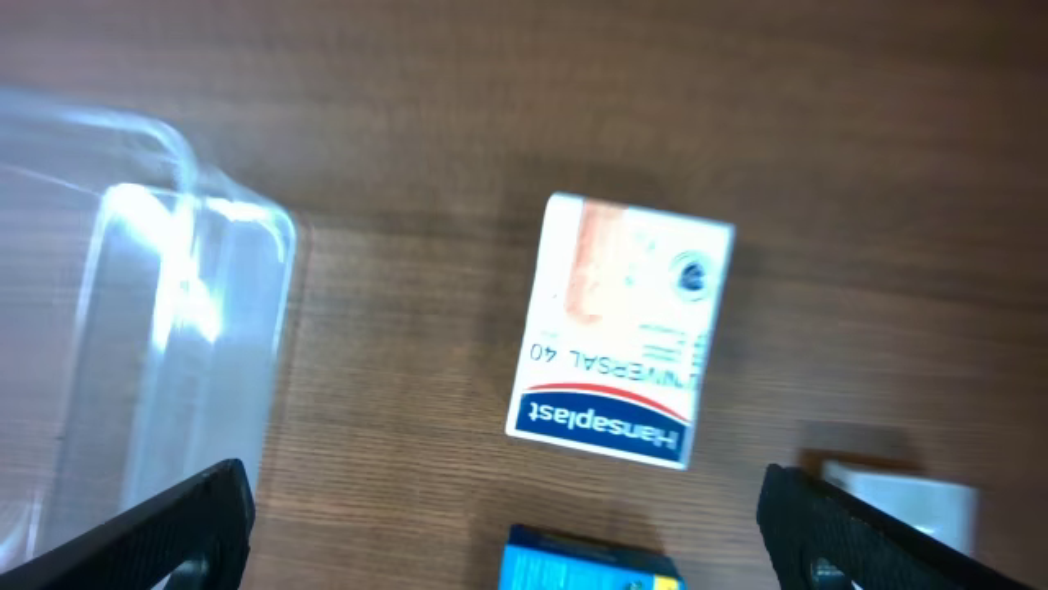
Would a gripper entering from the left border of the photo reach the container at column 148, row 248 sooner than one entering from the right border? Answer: yes
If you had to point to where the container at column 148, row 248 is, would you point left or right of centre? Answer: left
